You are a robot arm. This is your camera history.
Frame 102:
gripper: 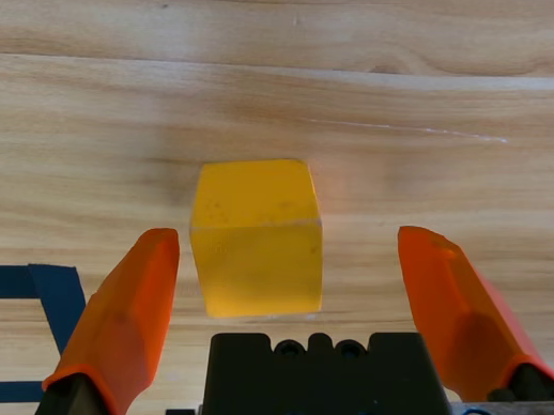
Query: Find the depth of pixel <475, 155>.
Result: 15.8 cm
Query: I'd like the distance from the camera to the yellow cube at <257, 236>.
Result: 12.2 cm
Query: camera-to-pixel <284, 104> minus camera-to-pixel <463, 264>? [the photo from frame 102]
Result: 2.5 cm
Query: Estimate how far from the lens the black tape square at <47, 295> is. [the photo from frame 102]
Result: 18.5 cm
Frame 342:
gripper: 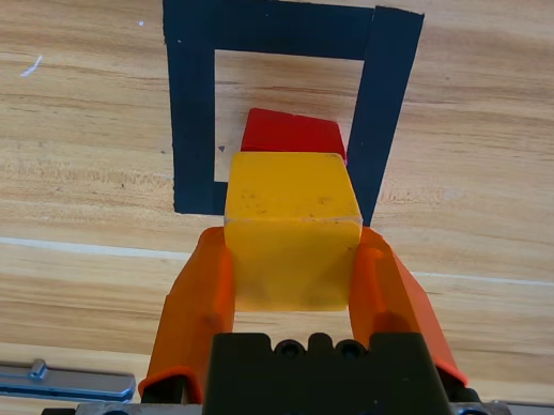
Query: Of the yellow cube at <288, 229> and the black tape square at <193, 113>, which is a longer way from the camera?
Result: The black tape square
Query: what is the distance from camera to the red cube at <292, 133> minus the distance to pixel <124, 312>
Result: -8.3 cm
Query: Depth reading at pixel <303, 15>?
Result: 16.7 cm
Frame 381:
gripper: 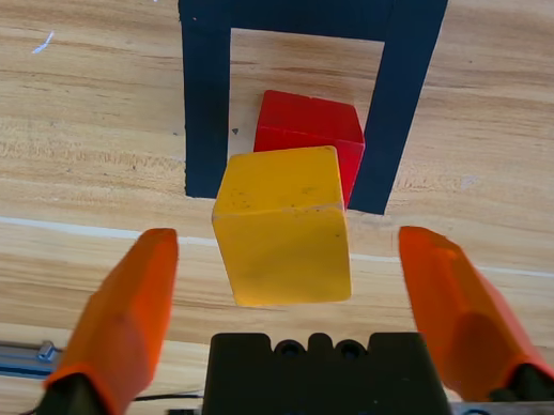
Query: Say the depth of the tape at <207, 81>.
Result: 18.2 cm
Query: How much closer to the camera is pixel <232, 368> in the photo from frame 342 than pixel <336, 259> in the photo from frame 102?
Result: 10.8 cm
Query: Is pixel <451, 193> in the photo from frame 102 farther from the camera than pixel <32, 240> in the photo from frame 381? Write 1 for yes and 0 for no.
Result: 0
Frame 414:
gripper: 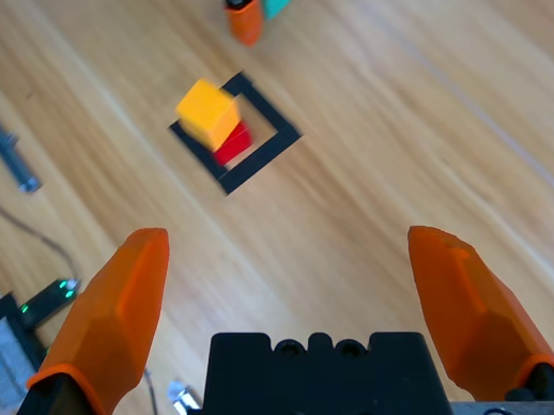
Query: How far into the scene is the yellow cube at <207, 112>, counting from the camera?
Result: 36.5 cm
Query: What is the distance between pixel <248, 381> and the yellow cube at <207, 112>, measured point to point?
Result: 31.9 cm
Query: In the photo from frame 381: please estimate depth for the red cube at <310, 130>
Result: 15.4 cm
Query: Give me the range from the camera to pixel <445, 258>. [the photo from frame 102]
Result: 12.0 cm
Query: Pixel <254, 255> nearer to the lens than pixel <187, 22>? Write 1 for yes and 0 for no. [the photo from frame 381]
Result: 1
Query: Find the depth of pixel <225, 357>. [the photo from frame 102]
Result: 7.7 cm
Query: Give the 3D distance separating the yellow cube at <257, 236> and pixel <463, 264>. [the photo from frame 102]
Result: 5.9 cm
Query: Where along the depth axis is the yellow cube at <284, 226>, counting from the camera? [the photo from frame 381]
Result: 12.4 cm
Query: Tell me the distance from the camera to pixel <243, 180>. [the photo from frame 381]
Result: 13.6 cm
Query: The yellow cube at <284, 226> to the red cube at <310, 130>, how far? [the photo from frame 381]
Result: 4.6 cm
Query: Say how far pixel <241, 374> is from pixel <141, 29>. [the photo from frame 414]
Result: 49.6 cm
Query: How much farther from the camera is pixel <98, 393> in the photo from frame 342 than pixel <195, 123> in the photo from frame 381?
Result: 8.9 cm
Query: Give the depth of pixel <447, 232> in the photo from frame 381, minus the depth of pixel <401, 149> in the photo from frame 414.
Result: -21.4 cm
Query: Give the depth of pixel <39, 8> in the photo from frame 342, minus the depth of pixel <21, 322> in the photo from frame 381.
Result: -11.0 cm
